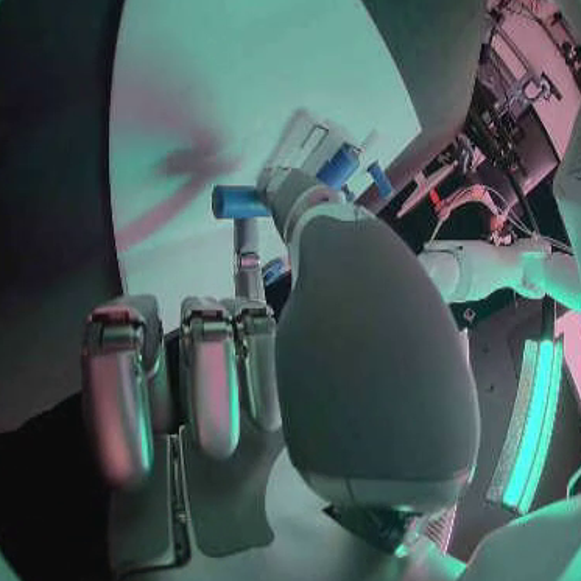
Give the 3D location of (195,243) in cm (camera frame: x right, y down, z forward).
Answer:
(-8.3, -3.2, 16.9)

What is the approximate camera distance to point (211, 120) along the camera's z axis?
3.47 inches

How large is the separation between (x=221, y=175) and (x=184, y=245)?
63 millimetres

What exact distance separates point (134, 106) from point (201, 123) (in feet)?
0.116

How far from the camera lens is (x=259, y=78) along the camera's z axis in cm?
8.4

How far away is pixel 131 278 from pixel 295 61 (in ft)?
0.558

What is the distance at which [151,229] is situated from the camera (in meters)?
0.121

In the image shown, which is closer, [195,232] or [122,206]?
[122,206]

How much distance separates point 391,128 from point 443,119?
0.702 feet

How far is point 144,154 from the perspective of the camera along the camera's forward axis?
0.078m

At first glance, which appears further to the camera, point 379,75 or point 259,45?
point 379,75

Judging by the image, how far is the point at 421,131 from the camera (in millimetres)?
280

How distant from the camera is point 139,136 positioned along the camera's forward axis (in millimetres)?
69

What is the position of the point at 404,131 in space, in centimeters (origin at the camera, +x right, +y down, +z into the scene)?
(16.5, -18.1, 24.1)

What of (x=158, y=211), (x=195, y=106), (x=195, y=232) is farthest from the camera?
(x=195, y=232)

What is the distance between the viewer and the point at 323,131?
0.129 meters

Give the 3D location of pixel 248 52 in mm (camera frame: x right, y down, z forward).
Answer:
(-19, -85, 69)

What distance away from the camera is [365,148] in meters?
0.213

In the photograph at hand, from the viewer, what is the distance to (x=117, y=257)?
0.382ft

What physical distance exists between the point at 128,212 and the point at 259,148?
89mm

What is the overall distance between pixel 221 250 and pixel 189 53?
16.4 centimetres

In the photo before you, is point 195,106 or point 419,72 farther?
point 419,72

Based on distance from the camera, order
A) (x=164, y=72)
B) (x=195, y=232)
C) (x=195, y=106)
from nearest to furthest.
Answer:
(x=164, y=72) → (x=195, y=106) → (x=195, y=232)
